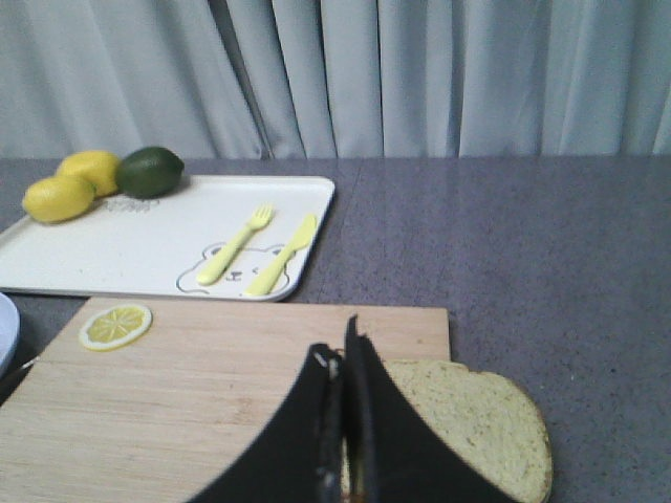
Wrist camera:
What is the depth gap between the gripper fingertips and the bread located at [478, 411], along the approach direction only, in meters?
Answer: 0.170 m
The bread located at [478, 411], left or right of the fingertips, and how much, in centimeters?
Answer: Right: 8.7 cm
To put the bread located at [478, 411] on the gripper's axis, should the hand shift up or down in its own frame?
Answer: Down
